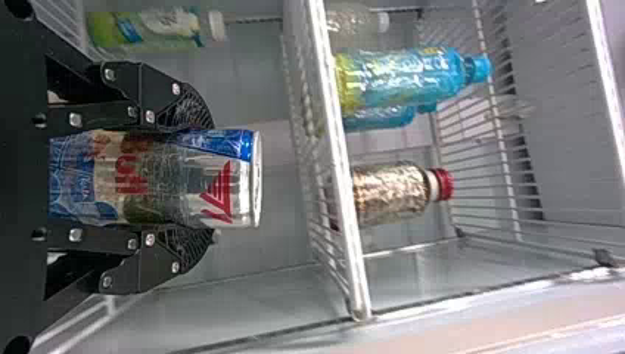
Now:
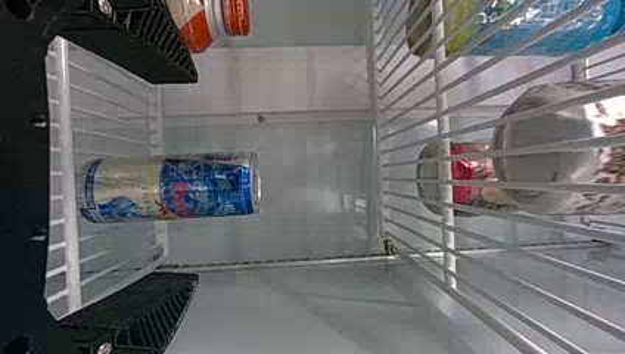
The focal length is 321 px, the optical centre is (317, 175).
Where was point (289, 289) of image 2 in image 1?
[244, 290]
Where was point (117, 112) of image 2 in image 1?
hidden
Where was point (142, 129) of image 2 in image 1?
hidden
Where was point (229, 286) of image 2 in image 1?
[205, 294]
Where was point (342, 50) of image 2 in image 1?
[272, 125]
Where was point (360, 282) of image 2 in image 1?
[290, 281]
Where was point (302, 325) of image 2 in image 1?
[246, 305]
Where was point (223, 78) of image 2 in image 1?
hidden
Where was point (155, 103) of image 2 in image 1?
hidden
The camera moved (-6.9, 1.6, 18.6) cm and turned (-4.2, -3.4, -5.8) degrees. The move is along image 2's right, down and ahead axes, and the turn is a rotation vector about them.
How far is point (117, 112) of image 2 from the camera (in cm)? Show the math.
Same point in image 1: hidden, so can't triangulate
Depth ≈ 36.9 cm
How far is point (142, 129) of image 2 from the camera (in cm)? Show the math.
Same point in image 1: hidden, so can't triangulate
Depth ≈ 38.3 cm
